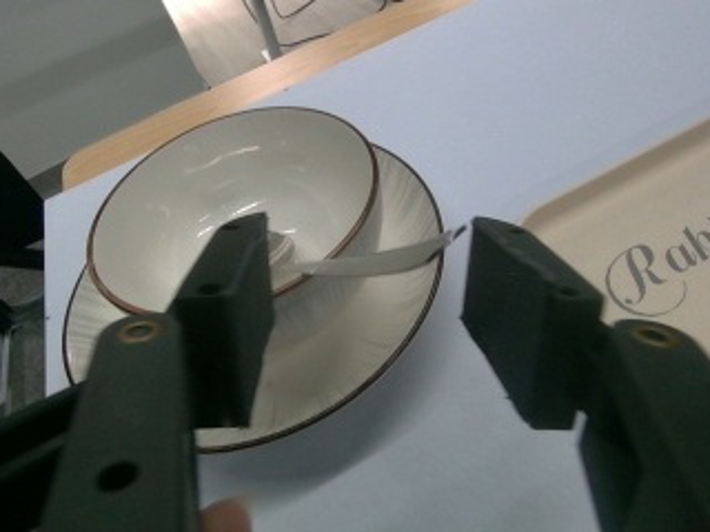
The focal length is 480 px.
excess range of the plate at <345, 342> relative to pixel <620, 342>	13.3cm.
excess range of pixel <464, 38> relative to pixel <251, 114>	15.0cm.
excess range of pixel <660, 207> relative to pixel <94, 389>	16.4cm.
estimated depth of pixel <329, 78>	37.1cm.
